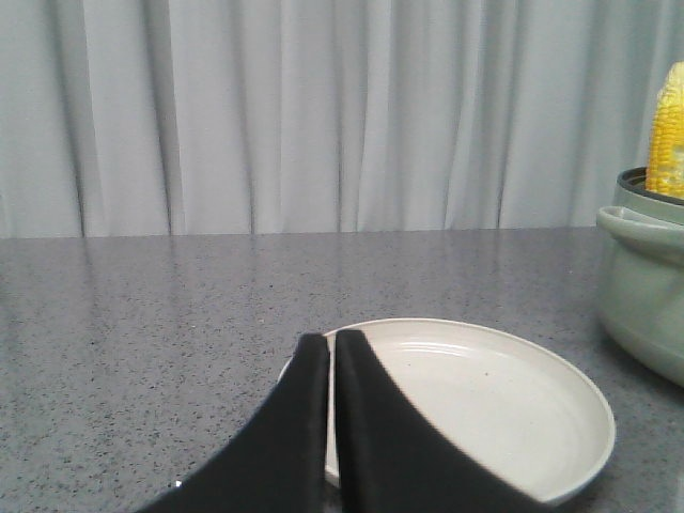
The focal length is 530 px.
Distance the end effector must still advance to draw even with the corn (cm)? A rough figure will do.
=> roughly 28 cm
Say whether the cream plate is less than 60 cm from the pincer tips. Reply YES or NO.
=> YES
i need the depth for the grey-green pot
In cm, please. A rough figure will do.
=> roughly 36 cm
